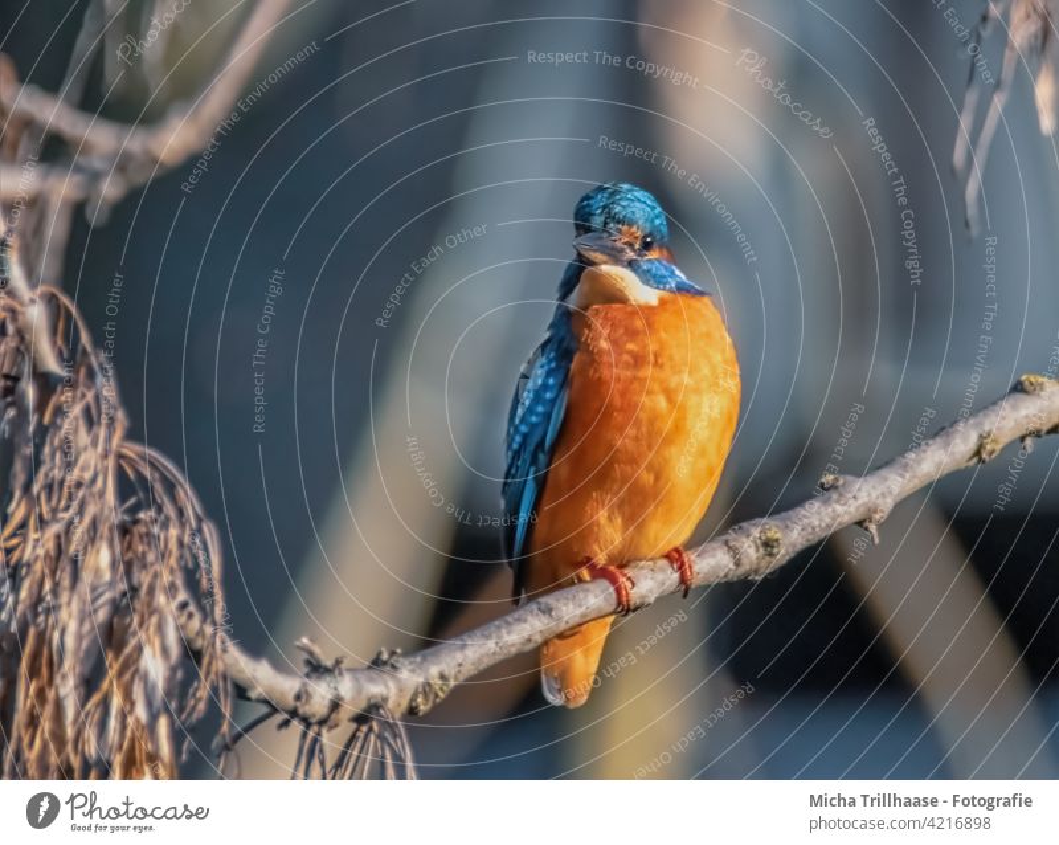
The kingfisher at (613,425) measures 2 inches across.
